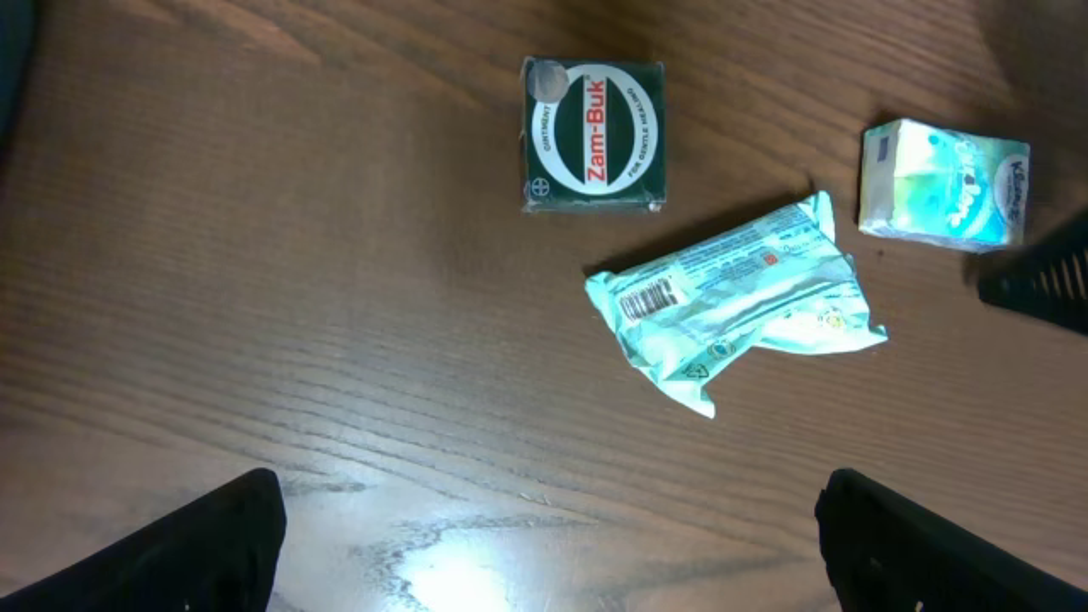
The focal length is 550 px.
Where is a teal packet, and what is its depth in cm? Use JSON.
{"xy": [753, 289], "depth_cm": 24.0}
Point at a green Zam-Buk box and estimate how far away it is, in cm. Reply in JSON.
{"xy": [595, 101], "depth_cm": 23.8}
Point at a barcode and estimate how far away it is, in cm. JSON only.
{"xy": [651, 298], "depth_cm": 24.4}
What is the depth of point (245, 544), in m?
0.086
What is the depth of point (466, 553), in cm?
26.1
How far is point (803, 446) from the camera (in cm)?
28.3
